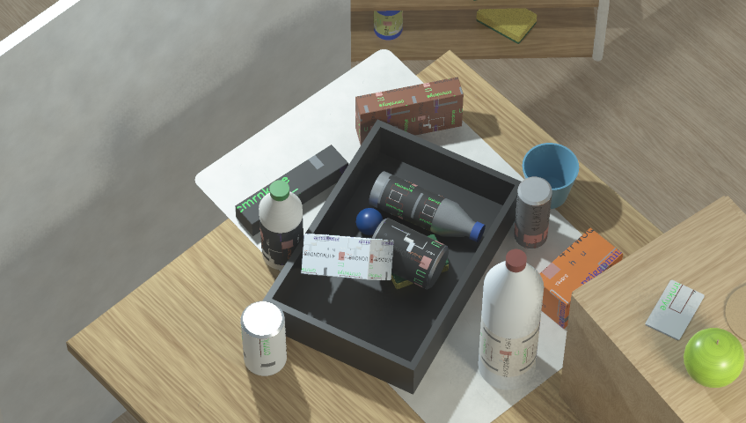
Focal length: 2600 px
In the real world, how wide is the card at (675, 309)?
Approx. 0.05 m
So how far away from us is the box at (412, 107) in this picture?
Approx. 4.15 m
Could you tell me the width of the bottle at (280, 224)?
Approx. 0.07 m
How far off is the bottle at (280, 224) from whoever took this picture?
Approx. 3.97 m
